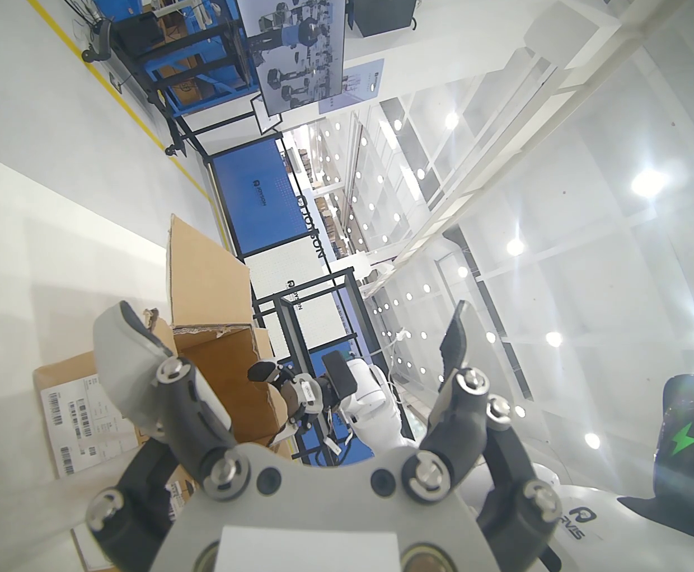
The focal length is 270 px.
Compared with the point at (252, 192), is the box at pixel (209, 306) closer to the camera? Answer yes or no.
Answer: Yes.
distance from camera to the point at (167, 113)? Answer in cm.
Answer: 244.6
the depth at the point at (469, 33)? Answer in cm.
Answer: 330.8
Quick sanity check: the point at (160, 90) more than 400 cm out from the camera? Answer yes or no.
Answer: No.
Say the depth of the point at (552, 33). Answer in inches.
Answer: 129.1
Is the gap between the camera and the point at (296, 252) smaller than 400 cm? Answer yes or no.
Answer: Yes.
